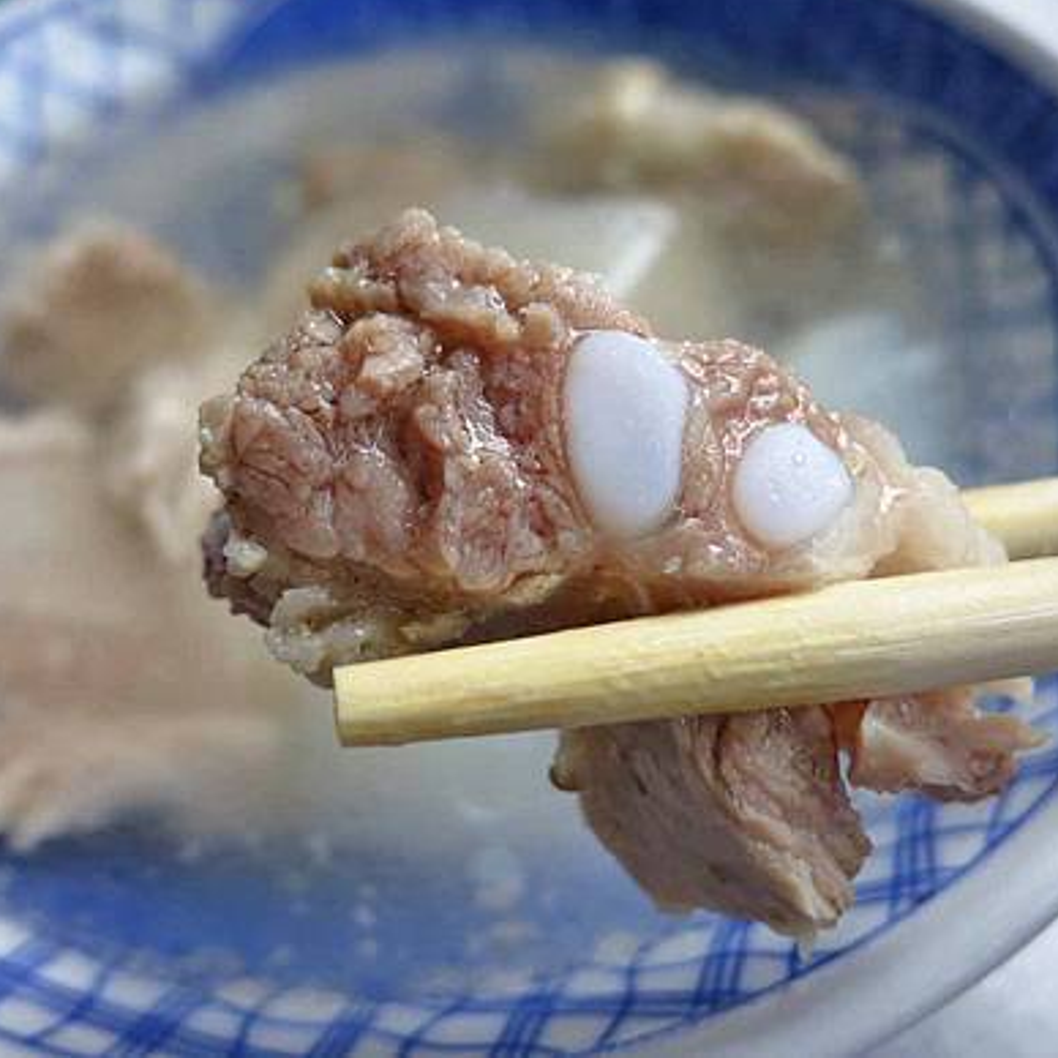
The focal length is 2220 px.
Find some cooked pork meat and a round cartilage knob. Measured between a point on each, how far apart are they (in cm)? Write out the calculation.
Cooked pork meat: pixel (576, 522), depth ~ 16.5 cm
Round cartilage knob: pixel (623, 432), depth ~ 16.4 cm
Gap in the image plane ~ 0.8 cm
Depth gap = 16.5 - 16.4 = 0.1 cm
Total distance = sqrt(gap in the image plane**2 + depth gap**2) = sqrt(0.8**2 + 0.1**2) = 0.8 cm
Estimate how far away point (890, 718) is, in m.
0.178
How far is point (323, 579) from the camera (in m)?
0.168
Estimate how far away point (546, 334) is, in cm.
16.6
